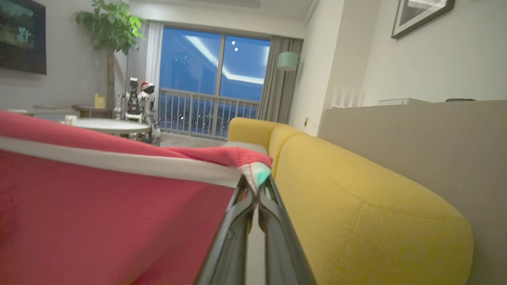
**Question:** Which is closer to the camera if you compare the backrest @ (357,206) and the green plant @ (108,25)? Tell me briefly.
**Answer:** the backrest

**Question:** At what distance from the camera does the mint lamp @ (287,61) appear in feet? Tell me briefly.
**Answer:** 9.2 ft or so.

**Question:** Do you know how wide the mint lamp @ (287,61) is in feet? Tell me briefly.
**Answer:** The mint lamp @ (287,61): about 1.0 ft.

